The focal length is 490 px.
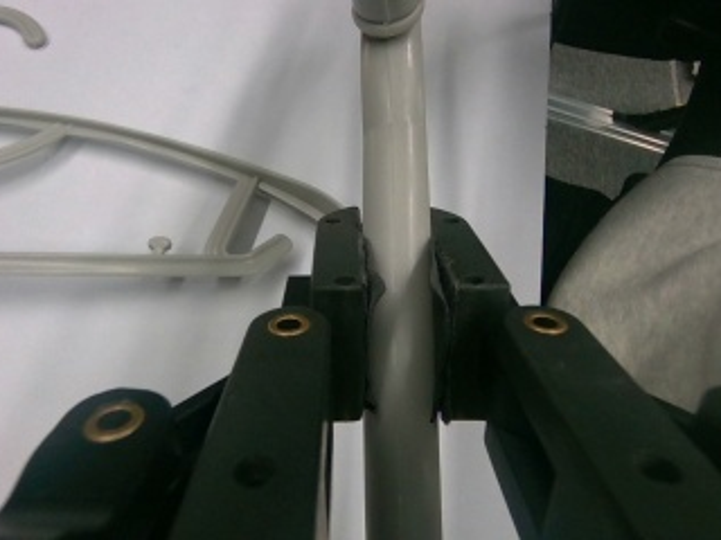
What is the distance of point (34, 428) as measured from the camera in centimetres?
19.5

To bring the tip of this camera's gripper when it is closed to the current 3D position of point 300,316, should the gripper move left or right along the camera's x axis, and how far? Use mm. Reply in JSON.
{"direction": "left", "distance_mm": 18}

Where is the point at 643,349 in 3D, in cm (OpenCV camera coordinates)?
(16.0, 4.5, 27.7)

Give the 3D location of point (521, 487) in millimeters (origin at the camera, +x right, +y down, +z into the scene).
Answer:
(24, 32, 72)

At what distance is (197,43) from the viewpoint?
30.6 centimetres

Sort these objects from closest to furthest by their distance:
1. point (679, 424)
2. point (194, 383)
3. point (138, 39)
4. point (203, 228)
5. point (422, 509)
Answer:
point (679, 424), point (422, 509), point (194, 383), point (203, 228), point (138, 39)

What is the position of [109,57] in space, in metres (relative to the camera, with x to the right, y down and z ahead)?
(-0.151, -0.128, 0.290)

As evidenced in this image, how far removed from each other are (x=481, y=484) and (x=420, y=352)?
5.81 inches

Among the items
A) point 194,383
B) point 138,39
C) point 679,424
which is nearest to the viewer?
point 679,424

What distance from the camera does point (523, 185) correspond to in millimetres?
292

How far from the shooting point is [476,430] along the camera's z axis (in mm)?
222

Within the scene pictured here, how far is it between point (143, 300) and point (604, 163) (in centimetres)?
127.4

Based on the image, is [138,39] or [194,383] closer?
[194,383]

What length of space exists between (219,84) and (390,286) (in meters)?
0.244

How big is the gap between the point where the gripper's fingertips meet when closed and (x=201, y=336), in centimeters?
14.0

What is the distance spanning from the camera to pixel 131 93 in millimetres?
280

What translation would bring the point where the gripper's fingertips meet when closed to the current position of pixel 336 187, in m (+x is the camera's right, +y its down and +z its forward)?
(-0.021, -0.048, 0.160)

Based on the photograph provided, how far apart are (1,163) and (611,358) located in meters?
0.281

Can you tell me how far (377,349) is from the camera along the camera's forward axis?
9.4cm

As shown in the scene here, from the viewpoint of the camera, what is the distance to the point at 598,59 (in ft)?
4.726

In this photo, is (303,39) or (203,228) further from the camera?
(303,39)

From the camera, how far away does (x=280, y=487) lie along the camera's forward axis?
0.050 meters

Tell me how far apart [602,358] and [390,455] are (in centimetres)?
4.1

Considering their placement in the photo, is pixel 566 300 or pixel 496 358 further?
pixel 566 300

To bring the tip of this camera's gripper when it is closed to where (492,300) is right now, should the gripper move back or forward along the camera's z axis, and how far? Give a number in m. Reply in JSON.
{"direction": "back", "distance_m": 0.028}

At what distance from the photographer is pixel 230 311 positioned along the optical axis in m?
0.230
